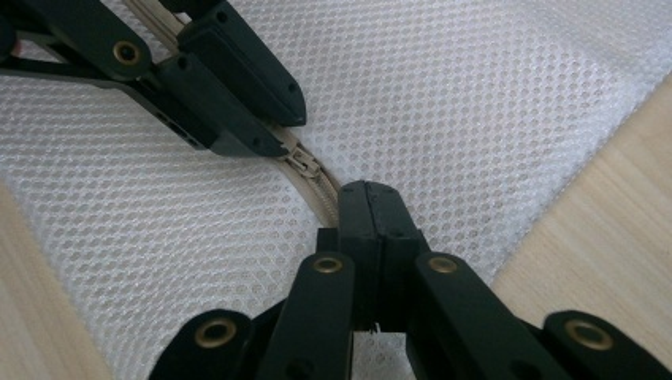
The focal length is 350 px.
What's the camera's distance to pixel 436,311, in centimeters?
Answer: Pixel 436,311 lies at roughly 5.7 centimeters from the camera.
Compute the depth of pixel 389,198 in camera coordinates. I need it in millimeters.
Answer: The camera sees pixel 389,198 at a depth of 89 millimeters.
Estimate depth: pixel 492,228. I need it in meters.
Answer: Measured from the camera, pixel 492,228 is 0.114 meters away.
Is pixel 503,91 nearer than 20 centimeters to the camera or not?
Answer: Yep.
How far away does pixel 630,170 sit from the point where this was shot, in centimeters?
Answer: Pixel 630,170 has a depth from the camera of 11.9 centimeters.
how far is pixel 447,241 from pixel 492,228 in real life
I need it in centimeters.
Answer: From pixel 492,228 to pixel 447,241 it is 1.6 centimeters.
